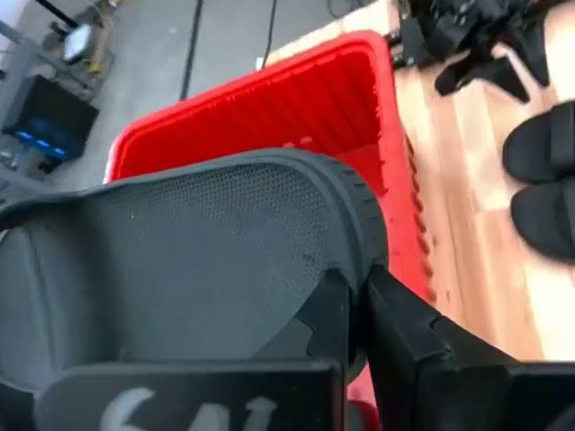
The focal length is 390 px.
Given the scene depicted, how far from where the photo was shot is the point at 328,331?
68mm

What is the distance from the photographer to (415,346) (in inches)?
2.44

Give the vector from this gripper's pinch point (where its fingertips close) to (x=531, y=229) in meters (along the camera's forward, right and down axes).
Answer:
(0.325, 0.269, -0.004)

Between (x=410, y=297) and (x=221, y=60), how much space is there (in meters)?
2.77

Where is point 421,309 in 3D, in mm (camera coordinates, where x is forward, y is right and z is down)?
(76, 27, 19)

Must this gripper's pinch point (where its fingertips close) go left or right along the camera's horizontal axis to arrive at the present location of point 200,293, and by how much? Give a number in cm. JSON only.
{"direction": "left", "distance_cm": 5.4}

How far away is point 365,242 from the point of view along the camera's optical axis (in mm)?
104

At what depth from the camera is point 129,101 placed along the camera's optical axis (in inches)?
123.42

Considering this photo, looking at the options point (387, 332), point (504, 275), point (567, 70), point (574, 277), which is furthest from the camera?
point (567, 70)

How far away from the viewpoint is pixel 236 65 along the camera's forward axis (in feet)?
8.18

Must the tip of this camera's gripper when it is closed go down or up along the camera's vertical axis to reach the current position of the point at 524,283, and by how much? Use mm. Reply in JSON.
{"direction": "down", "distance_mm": 61}

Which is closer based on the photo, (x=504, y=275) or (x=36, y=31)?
(x=504, y=275)

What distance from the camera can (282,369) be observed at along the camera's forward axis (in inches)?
1.37

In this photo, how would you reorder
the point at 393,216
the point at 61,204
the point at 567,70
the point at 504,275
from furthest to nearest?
the point at 567,70 > the point at 504,275 > the point at 393,216 > the point at 61,204

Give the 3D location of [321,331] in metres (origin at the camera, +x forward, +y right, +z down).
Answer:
(0.068, 0.006, 0.020)

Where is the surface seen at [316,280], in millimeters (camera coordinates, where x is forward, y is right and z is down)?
(125, 10, 21)

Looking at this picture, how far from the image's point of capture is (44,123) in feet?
9.96

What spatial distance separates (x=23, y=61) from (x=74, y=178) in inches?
39.20

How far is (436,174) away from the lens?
1.825 ft

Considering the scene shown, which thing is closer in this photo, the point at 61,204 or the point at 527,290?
the point at 61,204

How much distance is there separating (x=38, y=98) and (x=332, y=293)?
3552 millimetres

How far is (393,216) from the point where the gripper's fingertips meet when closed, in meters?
0.26

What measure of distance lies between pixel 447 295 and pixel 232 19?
2.73 meters

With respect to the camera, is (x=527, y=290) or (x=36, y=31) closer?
(x=527, y=290)

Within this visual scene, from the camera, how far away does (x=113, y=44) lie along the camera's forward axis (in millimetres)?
3772

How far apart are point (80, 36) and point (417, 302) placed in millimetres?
4324

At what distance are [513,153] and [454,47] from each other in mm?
160
